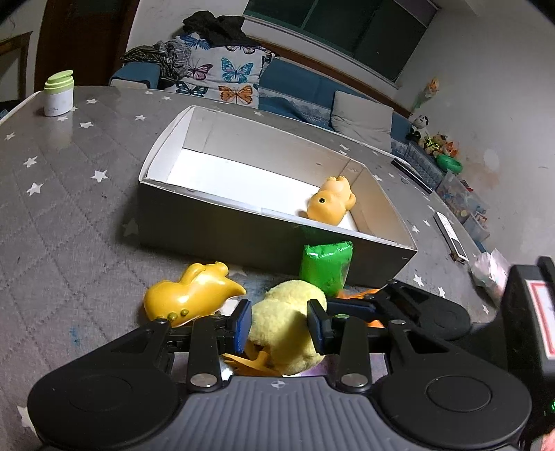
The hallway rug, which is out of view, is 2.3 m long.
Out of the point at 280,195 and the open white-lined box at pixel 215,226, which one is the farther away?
point at 280,195
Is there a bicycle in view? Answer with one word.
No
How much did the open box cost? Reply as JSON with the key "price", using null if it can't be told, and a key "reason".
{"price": null, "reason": "The photo doesn't show what the box cost."}
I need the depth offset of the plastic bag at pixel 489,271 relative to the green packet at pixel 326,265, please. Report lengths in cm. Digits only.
18.7
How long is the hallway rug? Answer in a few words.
2.3 m long
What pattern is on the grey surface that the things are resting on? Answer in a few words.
Small white stars
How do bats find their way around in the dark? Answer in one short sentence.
Many bats make high-pitched calls and listen for the echoes.
